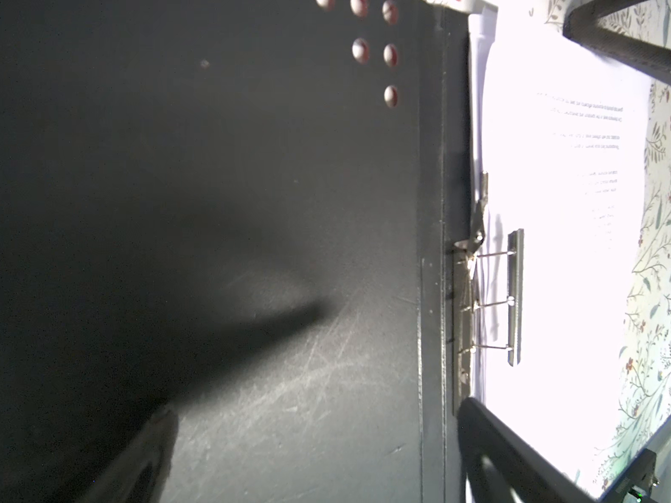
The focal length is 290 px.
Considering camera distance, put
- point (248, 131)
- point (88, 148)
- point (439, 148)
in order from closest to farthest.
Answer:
1. point (88, 148)
2. point (248, 131)
3. point (439, 148)

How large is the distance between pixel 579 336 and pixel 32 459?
0.34m

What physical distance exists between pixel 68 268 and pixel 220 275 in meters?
0.04

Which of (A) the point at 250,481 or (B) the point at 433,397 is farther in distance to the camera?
(B) the point at 433,397

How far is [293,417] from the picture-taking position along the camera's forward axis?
0.12 meters

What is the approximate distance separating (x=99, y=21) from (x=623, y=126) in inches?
14.07

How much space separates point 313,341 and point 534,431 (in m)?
0.21

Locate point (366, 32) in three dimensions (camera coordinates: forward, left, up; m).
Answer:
(0.116, -0.012, 0.082)

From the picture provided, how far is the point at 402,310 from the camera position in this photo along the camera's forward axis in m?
0.14

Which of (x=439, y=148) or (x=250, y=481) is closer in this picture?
(x=250, y=481)

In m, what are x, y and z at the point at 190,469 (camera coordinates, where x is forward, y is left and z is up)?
(0.096, 0.051, -0.071)

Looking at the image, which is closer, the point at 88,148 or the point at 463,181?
the point at 88,148

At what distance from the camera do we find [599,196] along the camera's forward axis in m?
0.24

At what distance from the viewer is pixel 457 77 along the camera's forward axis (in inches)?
5.78

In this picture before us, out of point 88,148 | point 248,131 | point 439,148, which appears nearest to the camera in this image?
point 88,148

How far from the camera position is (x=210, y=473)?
0.10 m

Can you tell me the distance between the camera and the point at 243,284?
0.323 ft

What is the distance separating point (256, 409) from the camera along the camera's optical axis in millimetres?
107

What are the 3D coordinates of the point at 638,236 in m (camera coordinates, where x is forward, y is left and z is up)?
(0.307, -0.301, 0.015)

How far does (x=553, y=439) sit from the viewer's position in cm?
24.6

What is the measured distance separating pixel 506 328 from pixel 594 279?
0.13m

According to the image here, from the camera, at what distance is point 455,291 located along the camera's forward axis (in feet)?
0.52

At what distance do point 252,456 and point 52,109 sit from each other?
0.12 metres
